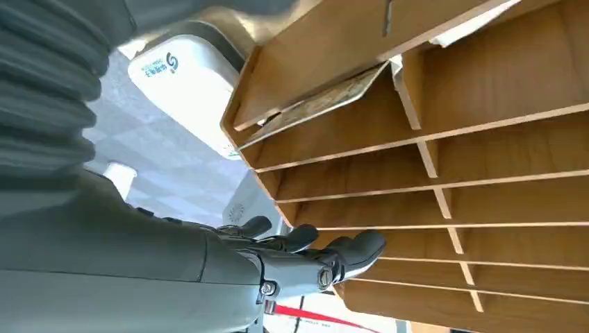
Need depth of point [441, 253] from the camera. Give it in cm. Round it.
Approximately 16 centimetres
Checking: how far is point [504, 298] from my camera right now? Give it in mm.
Approximately 180 millimetres
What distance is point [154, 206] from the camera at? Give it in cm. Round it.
Approximately 406 centimetres
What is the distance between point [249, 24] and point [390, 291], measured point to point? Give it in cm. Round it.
Approximately 21 centimetres
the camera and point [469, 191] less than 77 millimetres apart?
No
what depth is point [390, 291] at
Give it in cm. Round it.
Approximately 22 centimetres
